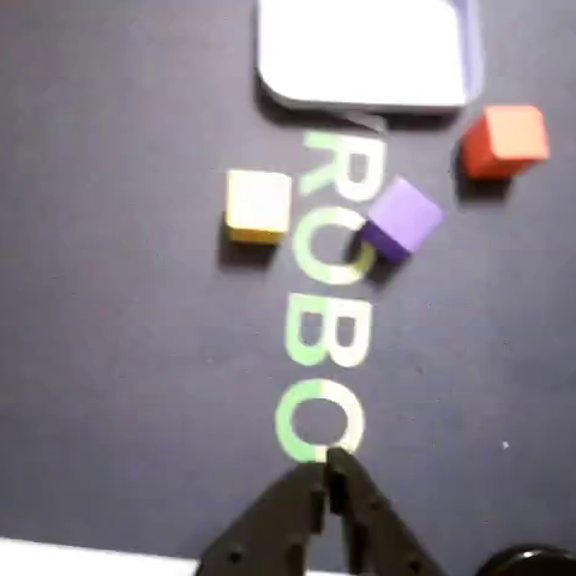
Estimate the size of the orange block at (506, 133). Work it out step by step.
Real size ≈ 3.8 cm
Opposite edges: (506, 106), (506, 178)
Size in pixels = 178 - 106 = 72 px
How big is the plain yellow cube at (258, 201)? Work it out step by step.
Real size ≈ 3.5 cm
Opposite edges: (257, 243), (259, 172)
Size in pixels = sqrt((259 - 257)^2 + (243 - 172)^2) = 71 px
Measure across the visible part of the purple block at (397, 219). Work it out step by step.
Real size ≈ 3.1 cm
Opposite edges: (375, 201), (423, 241)
Size in pixels = sqrt((423 - 375)^2 + (241 - 201)^2) = 62 px
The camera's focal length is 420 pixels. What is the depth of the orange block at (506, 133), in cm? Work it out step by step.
Depth = focal length * real size / size in pixels = 420 * 3.8 / 72 = 22.2 cm
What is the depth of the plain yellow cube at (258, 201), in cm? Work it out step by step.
Depth = focal length * real size / size in pixels = 420 * 3.5 / 71 = 20.7 cm
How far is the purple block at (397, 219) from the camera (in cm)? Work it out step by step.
Depth = focal length * real size / size in pixels = 420 * 3.1 / 62 = 21.0 cm
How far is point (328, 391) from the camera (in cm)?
22.2
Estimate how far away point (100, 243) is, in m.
0.212
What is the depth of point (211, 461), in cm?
21.5
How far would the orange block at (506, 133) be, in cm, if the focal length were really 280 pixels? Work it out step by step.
Depth = focal length * real size / size in pixels = 280 * 3.8 / 72 = 14.8 cm
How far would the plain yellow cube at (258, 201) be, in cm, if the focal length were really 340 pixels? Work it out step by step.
Depth = focal length * real size / size in pixels = 340 * 3.5 / 71 = 16.8 cm
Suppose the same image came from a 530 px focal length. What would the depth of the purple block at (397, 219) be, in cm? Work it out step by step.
Depth = focal length * real size / size in pixels = 530 * 3.1 / 62 = 26.5 cm
